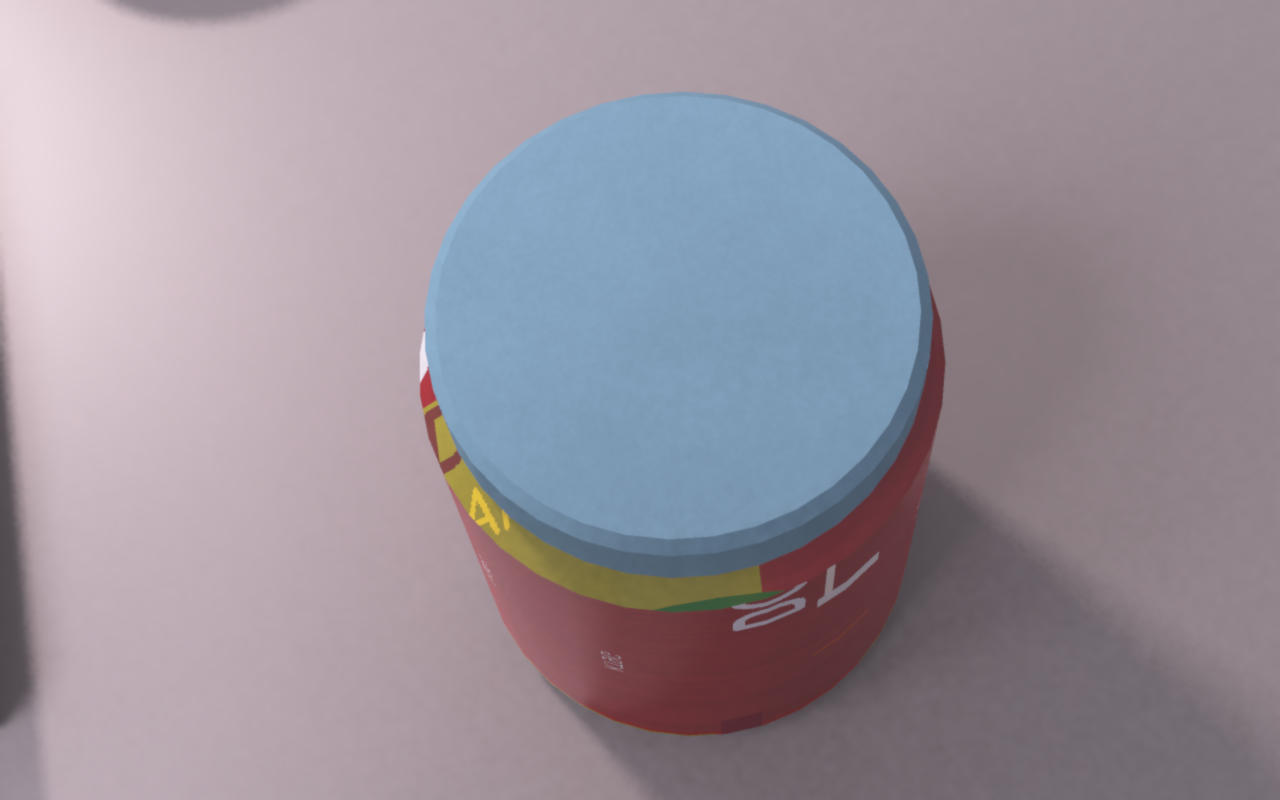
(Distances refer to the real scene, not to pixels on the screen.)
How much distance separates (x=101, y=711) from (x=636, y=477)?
0.161 m

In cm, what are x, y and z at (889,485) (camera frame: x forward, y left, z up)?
(32.8, -4.0, -1.4)

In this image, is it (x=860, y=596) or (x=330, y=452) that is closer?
(x=860, y=596)

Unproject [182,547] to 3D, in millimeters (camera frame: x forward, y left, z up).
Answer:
(432, 95, -31)

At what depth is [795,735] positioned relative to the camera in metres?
0.410

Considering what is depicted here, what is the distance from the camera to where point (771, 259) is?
1.066ft

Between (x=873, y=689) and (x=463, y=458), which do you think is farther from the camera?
(x=873, y=689)

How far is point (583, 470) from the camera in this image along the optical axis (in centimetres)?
31.3

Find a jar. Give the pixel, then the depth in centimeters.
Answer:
[685, 405], 31.6 centimeters

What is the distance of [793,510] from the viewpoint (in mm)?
309

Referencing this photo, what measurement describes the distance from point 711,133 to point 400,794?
0.508 feet

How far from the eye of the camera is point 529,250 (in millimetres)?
328

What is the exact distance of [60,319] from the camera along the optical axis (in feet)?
1.486

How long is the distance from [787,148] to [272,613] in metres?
0.160

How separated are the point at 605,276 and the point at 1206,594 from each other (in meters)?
0.162

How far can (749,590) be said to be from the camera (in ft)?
1.063

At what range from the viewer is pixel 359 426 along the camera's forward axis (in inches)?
17.32

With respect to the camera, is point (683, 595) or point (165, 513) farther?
point (165, 513)
